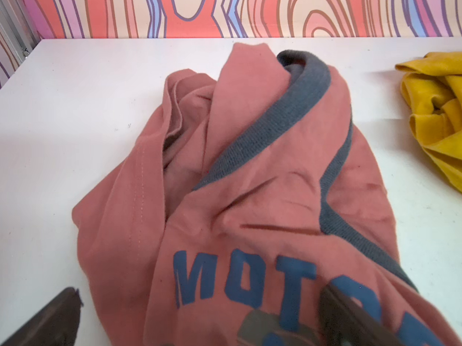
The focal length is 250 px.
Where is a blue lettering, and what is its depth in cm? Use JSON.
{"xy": [249, 296], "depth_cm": 10.2}
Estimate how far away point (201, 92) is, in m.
0.16
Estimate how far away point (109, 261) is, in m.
0.15
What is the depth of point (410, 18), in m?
0.39
